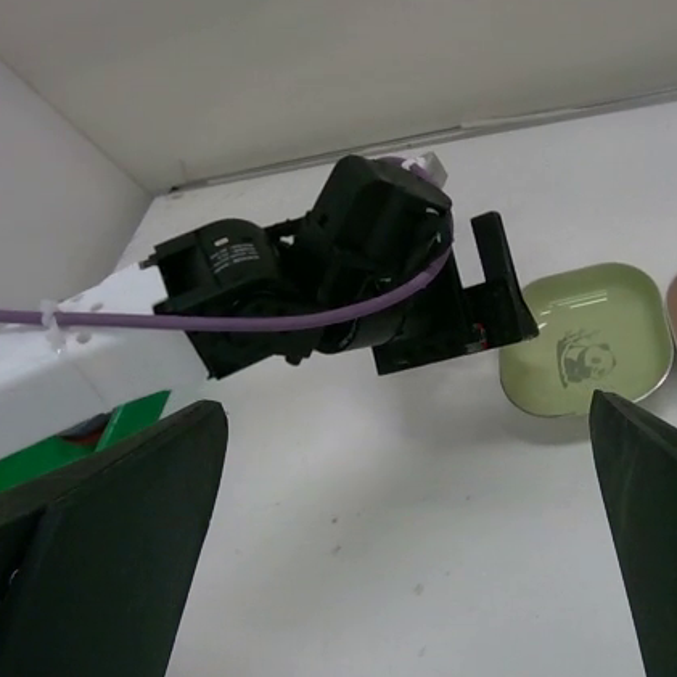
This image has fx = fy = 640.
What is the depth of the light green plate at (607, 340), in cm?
54.3
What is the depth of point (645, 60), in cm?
70.0
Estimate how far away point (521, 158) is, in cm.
73.9
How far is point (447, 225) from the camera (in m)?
0.380
